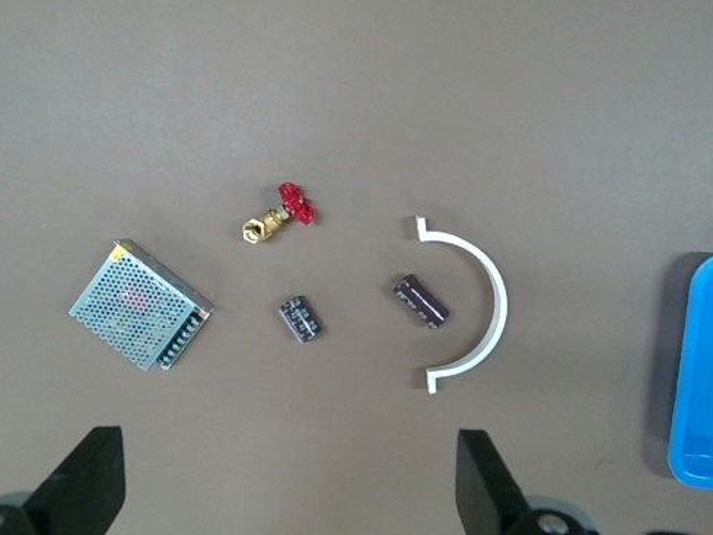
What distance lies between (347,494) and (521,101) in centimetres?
49.7

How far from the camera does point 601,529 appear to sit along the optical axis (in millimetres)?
695

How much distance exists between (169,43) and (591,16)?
0.460 m

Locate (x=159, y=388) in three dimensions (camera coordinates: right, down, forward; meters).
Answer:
(-0.235, 0.144, 0.665)

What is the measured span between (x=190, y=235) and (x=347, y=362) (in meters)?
0.234

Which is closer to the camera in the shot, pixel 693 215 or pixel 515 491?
pixel 515 491

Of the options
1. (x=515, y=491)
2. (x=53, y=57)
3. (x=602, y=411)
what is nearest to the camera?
(x=515, y=491)

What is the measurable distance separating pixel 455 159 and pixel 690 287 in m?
0.285

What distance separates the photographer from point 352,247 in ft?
2.109

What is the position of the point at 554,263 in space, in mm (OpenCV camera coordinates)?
(222, -5, 648)

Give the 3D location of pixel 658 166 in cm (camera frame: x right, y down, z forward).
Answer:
(33.1, -11.1, 63.3)

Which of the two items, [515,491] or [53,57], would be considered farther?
[53,57]

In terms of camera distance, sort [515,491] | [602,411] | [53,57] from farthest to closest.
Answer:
[602,411], [53,57], [515,491]

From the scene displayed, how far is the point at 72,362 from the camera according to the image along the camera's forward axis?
0.659 m

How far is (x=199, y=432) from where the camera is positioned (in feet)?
2.210

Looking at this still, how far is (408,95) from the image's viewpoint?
2.031 feet

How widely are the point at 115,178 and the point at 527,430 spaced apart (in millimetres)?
559

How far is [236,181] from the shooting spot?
2.069 ft

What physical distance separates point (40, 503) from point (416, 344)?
0.561 m

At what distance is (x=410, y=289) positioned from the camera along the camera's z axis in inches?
24.65

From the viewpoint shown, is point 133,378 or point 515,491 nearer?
point 515,491

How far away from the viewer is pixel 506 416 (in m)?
0.674

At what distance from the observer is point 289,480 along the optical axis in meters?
0.683
